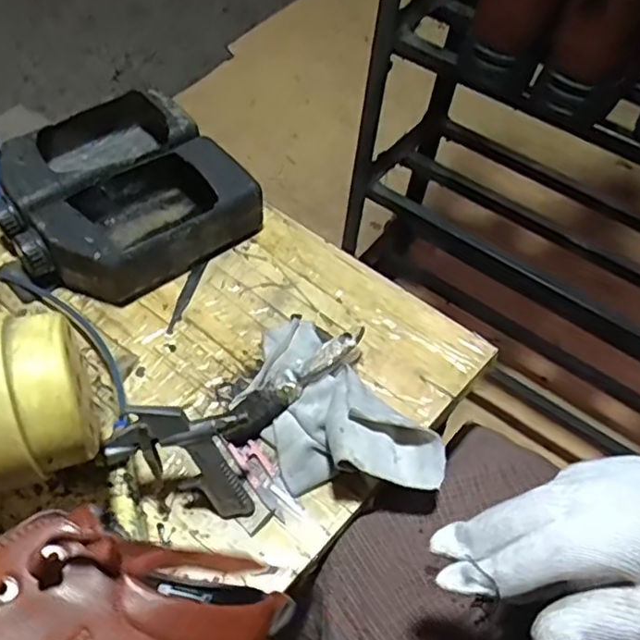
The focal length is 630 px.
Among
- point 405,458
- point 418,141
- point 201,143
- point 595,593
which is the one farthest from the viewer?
point 418,141

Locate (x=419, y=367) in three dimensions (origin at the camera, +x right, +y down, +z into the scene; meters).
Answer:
(0.091, 0.044, 0.581)

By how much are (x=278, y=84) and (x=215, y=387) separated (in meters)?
1.357

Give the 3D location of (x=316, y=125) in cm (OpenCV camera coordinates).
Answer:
(-0.9, -47.1, 157.2)

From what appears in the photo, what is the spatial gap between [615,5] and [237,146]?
1.213 meters

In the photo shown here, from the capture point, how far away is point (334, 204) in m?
1.534

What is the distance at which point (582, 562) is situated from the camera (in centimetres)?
28.5

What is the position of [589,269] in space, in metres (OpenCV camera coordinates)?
(0.397, -0.073, 0.954)

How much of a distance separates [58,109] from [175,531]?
144.4 centimetres

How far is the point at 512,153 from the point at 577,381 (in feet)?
1.365

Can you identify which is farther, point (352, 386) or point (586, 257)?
point (586, 257)

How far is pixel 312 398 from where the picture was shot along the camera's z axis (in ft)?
1.731

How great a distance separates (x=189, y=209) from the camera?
27.28 inches

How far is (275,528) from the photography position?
1.588ft

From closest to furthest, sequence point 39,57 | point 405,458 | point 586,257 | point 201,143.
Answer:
point 405,458 < point 201,143 < point 586,257 < point 39,57

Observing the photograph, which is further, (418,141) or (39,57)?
(39,57)

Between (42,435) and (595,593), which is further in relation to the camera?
(42,435)

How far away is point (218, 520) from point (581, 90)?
1.818 feet

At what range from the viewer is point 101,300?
2.022ft

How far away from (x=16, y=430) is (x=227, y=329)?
29.1cm

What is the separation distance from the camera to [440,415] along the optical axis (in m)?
0.553

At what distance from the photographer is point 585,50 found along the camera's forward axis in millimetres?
733

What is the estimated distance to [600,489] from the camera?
1.004ft
